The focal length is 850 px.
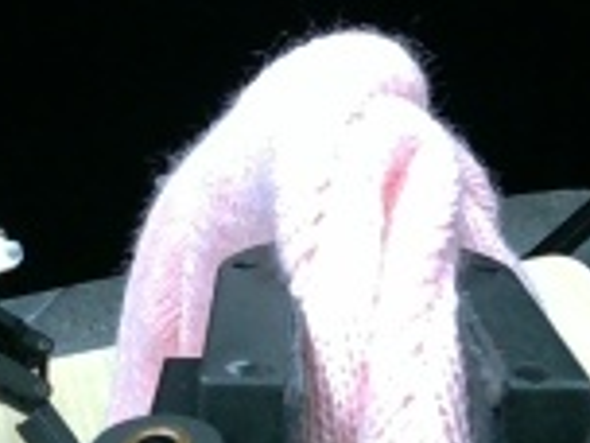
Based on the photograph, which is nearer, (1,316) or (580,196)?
(1,316)

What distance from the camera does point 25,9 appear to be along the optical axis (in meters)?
1.020

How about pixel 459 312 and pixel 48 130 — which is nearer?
pixel 459 312

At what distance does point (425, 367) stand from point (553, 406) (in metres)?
0.014

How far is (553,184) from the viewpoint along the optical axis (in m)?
1.559

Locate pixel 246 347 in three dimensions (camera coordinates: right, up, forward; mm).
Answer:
(-5, -12, 80)

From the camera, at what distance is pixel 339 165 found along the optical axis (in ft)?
0.314

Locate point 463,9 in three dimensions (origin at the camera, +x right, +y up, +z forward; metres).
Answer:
(0.249, 0.312, 1.265)

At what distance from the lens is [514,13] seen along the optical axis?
4.266 feet

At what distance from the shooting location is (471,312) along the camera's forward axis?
0.089 metres

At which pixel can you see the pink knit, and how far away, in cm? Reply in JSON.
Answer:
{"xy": [366, 289], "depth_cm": 9.0}

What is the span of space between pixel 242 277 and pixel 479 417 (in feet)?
0.098

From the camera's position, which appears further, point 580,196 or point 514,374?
point 580,196

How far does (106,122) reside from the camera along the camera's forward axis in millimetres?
1142

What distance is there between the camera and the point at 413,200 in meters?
0.096

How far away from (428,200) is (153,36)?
3.455ft

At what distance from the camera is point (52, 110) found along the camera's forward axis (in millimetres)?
1102

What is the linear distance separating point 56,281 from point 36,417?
0.923 m
